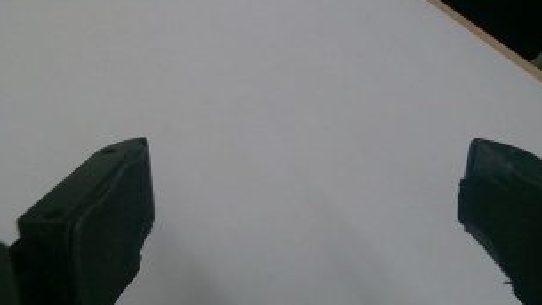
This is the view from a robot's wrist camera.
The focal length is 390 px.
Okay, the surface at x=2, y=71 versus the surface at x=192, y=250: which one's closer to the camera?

The surface at x=192, y=250.

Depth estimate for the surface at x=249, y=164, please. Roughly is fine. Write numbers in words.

Eighteen centimetres.

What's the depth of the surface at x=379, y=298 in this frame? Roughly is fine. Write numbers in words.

Sixteen centimetres.

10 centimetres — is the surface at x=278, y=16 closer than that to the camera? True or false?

False.

